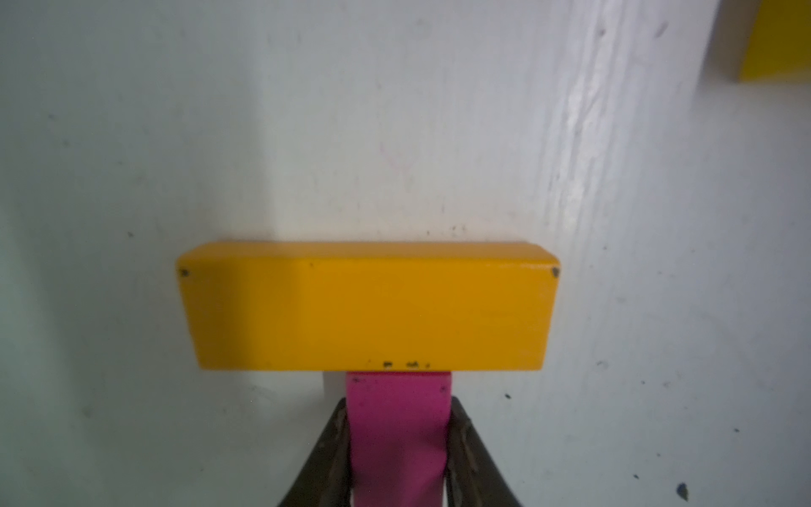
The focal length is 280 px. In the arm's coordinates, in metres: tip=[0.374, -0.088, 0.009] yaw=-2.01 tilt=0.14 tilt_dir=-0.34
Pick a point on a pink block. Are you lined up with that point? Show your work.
Pink block: at (397, 442)
Spot straight below the gripper: (401, 410)
Gap right in the picture ≈ -0.002 m
Gap up in the picture ≈ 0.004 m
Picture right, in the arm's axes = (cos(yaw), sin(yaw)) = (cos(-2.01), sin(-2.01)) = (-0.425, -0.905)
Picture up, in the arm's axes = (-sin(yaw), cos(yaw)) = (0.905, -0.425)
Move = gap right · picture right + gap up · picture up = -0.002 · (-0.425, -0.905) + 0.004 · (0.905, -0.425) = (0.004, 0.000) m
New position = tip + move = (0.374, -0.088) + (0.004, 0.000) = (0.378, -0.088) m
Length of the move = √(0.004² + 0.000²) = 0.004 m
Lined up (within 0.02 m)? 0.004 < 0.02, so yes
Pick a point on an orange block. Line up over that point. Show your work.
Orange block: at (369, 307)
Spot straight below the gripper: (401, 410)
Gap right in the picture ≈ -0.008 m
Gap up in the picture ≈ 0.044 m
Picture right, in the arm's axes = (cos(yaw), sin(yaw)) = (cos(-2.01), sin(-2.01)) = (-0.425, -0.905)
Picture up, in the arm's axes = (-sin(yaw), cos(yaw)) = (0.905, -0.425)
Move = gap right · picture right + gap up · picture up = -0.008 · (-0.425, -0.905) + 0.044 · (0.905, -0.425) = (0.043, -0.011) m
New position = tip + move = (0.374, -0.088) + (0.043, -0.011) = (0.417, -0.099) m
Length of the move = √(0.043² + (-0.011)²) = 0.044 m
Lined up before moving (within 0.02 m)? 0.044 ≥ 0.02, so no
